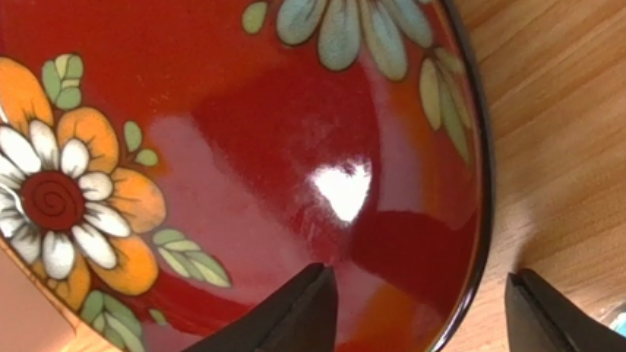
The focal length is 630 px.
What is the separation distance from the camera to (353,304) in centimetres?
15.5

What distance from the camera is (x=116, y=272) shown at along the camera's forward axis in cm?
19.7

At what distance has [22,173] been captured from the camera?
0.646 ft

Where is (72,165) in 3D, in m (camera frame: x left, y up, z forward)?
(0.066, 0.002, 0.190)

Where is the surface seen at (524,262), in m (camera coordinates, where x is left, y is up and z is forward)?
(-0.050, -0.020, 0.142)

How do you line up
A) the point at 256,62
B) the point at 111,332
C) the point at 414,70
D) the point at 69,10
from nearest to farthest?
1. the point at 414,70
2. the point at 256,62
3. the point at 69,10
4. the point at 111,332

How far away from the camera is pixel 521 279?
0.410 ft

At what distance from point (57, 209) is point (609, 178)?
0.15 m

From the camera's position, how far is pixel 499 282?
0.486ft

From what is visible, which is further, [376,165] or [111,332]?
[111,332]

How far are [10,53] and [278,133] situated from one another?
0.08 meters

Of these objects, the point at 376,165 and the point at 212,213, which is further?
the point at 212,213

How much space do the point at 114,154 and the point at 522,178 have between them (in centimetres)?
10.9

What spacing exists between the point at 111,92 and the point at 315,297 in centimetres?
8.2

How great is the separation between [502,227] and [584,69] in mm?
42

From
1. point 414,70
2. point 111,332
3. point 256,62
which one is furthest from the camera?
point 111,332

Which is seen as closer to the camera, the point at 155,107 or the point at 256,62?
the point at 256,62

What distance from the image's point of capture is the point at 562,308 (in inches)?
4.09

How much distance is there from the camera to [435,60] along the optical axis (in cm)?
11.4

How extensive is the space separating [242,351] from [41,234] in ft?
0.42

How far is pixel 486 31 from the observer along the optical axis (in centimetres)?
12.4

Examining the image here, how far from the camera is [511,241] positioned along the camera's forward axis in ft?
0.46

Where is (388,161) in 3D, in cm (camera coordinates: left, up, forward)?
(-1.7, 0.3, 13.5)
